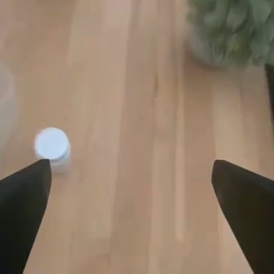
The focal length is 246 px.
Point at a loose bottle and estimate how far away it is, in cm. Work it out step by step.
Position in the image: (51, 144)
Edge pixels: (52, 127), (52, 165)
Size in pixels = 165 - 127 = 38 px
Actual size ≈ 4.1 cm
Distance from the camera = focal length · actual size / size in pixels = 246 · 4.1 / 38 = 26.5 cm
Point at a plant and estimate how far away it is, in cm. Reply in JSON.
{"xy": [242, 27], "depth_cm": 28.9}
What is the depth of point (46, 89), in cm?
36.6
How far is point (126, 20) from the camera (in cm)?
41.0
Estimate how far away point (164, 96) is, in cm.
38.2
